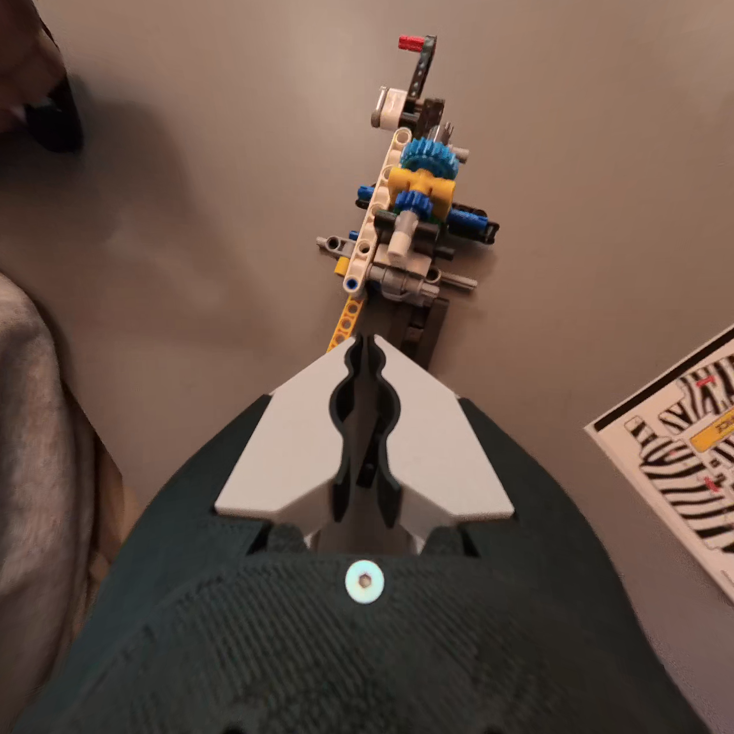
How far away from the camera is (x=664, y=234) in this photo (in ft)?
0.501

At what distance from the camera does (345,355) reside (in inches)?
4.48

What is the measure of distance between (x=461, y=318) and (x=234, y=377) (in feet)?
0.434

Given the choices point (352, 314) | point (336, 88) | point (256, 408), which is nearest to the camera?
point (256, 408)

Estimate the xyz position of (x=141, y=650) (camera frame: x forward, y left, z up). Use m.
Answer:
(0.043, 0.031, -0.039)

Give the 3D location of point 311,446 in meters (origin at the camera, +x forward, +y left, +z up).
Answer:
(0.078, 0.014, -0.020)

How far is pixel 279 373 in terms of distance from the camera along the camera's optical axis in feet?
0.586

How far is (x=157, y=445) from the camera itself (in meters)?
0.188

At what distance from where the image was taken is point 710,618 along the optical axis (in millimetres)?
151

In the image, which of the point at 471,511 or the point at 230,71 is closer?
the point at 471,511

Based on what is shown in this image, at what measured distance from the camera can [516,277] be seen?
0.531 ft

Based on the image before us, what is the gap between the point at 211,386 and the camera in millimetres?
184

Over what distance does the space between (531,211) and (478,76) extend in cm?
7.6

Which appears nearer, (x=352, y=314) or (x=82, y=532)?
(x=352, y=314)

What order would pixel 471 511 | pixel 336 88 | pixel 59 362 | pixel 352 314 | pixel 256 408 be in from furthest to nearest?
pixel 59 362, pixel 336 88, pixel 352 314, pixel 256 408, pixel 471 511

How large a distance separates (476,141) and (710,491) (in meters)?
0.208

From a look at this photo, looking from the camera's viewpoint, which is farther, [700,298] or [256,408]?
[700,298]

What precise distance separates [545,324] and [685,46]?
0.482 ft

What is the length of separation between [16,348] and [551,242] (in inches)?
11.69

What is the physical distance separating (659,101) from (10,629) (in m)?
0.446

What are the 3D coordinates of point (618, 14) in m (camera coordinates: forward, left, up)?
(0.153, -0.124, 0.173)

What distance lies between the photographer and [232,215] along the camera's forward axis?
181mm

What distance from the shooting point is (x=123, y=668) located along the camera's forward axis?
0.041 m
